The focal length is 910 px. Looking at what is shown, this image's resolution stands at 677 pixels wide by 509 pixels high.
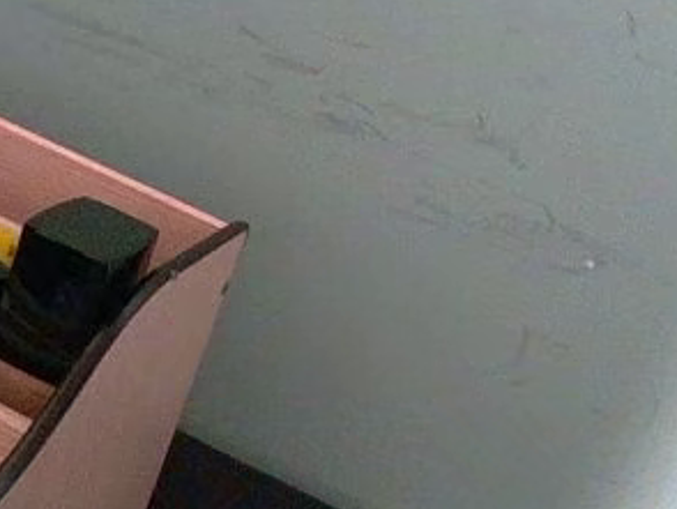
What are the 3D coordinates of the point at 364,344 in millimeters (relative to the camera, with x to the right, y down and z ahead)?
(12, 42, 422)

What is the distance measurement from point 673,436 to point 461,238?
0.419 ft

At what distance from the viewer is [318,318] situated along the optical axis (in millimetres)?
424

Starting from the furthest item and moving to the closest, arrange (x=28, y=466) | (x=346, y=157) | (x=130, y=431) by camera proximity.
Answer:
1. (x=346, y=157)
2. (x=130, y=431)
3. (x=28, y=466)

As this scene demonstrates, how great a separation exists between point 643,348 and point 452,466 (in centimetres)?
10.2

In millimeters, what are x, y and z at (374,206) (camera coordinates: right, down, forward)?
(15, -20, 405)

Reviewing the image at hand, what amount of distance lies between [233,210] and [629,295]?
0.177 metres

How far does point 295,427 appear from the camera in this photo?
0.441 meters

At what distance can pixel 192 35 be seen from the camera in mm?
404

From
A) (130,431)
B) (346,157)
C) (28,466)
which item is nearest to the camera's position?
(28,466)

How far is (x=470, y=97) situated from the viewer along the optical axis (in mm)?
385

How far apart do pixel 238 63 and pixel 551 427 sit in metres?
0.213

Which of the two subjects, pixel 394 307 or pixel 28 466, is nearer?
pixel 28 466

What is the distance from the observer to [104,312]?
236 millimetres

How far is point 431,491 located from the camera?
433 mm

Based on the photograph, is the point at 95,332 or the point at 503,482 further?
the point at 503,482

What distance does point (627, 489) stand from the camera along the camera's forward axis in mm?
411

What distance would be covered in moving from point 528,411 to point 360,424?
0.079 metres

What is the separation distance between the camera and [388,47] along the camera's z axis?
387 mm

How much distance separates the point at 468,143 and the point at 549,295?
7.4 cm

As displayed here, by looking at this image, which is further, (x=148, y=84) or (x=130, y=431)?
(x=148, y=84)

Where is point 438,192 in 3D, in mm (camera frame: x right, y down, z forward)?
(42, -26, 397)

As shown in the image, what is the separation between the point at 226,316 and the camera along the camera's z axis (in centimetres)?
43.4
